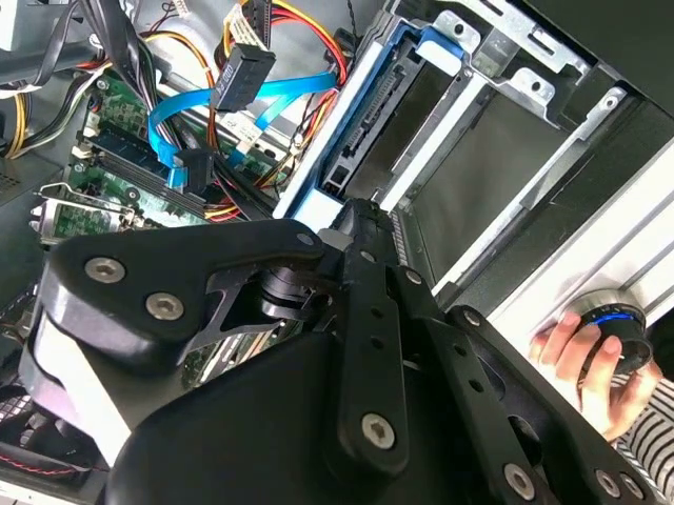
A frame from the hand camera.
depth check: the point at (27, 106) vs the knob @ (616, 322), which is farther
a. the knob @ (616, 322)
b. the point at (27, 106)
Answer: a. the knob @ (616, 322)
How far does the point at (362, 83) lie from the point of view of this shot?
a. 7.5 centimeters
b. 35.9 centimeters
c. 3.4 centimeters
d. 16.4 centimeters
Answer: d. 16.4 centimeters
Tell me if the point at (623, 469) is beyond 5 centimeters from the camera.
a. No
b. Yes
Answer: b. Yes
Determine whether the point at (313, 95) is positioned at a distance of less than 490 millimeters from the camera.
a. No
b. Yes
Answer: b. Yes
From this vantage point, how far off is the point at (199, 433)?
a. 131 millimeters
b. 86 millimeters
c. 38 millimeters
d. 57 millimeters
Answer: d. 57 millimeters
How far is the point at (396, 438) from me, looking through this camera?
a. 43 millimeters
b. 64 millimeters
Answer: b. 64 millimeters
